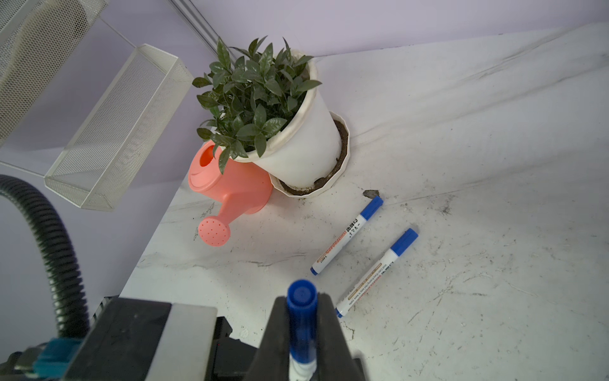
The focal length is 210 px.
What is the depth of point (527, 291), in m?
0.203
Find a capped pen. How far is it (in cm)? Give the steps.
Pixel: (346, 236)
Endpoints: (312, 272), (380, 198)
Span in the image = √((380 - 312)² + (272 - 198)²) = 100 px
Physical span ≈ 13.5 cm
Depth = focal length × physical span / span in the image = 210 × 13.5 / 100 = 28.4 cm
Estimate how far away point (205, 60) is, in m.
0.622
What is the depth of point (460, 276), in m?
0.231
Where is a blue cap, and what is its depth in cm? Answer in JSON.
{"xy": [301, 294], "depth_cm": 8.3}
